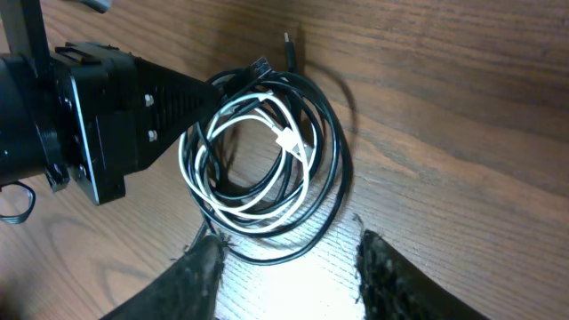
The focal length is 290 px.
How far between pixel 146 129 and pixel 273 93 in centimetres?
9.5

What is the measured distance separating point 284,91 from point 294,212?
0.10 meters

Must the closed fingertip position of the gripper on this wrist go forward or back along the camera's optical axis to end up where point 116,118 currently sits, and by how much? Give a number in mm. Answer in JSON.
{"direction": "forward", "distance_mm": 48}

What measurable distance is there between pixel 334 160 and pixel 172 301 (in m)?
0.16

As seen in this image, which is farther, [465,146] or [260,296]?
[260,296]

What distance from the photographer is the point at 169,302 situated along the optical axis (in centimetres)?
6.9

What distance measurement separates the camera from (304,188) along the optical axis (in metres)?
0.21

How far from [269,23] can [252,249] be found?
18.9 cm

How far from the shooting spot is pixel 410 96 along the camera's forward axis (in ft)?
0.64

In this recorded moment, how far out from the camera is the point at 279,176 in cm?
22.8

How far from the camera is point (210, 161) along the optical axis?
253 millimetres

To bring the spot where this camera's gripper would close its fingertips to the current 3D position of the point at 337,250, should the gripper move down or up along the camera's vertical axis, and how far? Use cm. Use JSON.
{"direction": "down", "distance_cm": 3.3}

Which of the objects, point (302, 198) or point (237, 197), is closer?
point (302, 198)

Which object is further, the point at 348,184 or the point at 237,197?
the point at 237,197

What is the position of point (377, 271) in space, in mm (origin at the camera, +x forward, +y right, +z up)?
(78, 26, -31)

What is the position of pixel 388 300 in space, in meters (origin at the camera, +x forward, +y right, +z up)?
(0.069, 0.026, -0.034)

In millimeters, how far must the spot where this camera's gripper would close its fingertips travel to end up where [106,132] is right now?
108

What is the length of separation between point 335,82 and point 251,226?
133mm

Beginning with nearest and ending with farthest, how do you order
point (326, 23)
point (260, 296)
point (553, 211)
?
1. point (553, 211)
2. point (326, 23)
3. point (260, 296)

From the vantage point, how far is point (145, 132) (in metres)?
0.16

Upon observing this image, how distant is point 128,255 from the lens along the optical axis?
30.4 cm

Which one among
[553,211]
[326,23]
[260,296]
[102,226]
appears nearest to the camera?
[553,211]

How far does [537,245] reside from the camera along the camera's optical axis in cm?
16.6

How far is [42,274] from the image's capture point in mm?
369

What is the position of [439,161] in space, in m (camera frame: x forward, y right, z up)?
(0.187, 0.103, -0.002)

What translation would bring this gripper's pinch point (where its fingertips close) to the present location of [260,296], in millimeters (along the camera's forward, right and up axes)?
(145, -17, -80)

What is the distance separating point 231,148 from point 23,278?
0.37 metres
